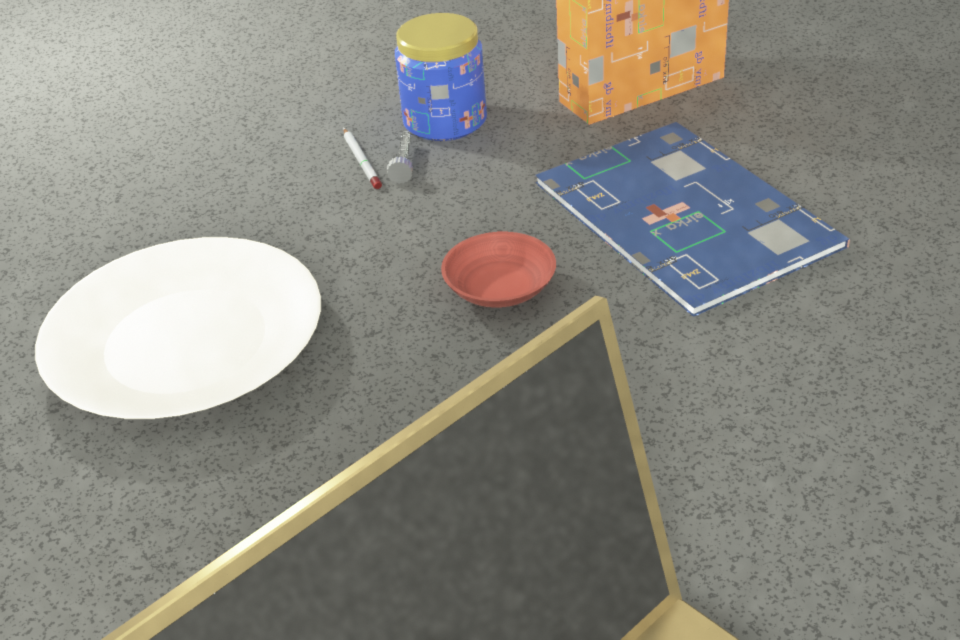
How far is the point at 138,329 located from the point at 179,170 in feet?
0.814

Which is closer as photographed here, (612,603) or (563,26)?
(612,603)

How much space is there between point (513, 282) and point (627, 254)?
10.1cm

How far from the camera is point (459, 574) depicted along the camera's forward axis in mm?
616

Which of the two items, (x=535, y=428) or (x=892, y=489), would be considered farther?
(x=892, y=489)

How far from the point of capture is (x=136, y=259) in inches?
40.87

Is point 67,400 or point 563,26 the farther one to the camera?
point 563,26

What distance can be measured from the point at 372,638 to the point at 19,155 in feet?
2.717

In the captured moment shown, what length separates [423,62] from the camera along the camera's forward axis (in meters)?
1.144

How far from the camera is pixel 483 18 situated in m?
1.400

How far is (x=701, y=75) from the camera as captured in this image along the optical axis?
123.8 centimetres

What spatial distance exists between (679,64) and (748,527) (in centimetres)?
57.4

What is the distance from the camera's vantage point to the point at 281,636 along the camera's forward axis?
1.808ft

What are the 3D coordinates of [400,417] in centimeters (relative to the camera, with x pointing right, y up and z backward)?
(-5.9, -7.2, -89.7)

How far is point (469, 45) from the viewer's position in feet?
3.758

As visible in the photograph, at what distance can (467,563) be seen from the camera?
0.619 metres

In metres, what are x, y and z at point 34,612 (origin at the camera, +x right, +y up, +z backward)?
(-0.285, -0.187, -0.780)
